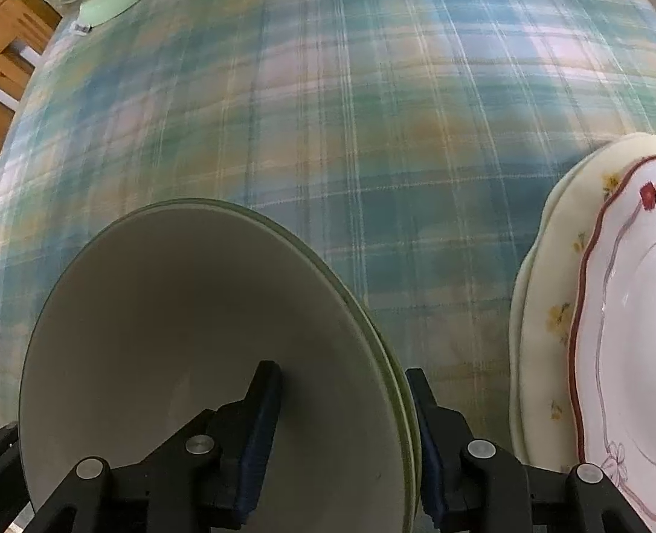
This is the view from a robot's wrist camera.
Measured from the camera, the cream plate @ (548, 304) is 116 millimetres away.
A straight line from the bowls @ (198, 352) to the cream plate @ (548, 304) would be 126 millimetres long.
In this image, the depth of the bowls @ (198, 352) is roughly 123 millimetres.
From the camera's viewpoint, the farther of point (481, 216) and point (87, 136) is point (87, 136).
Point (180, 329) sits 120 millimetres from the camera.
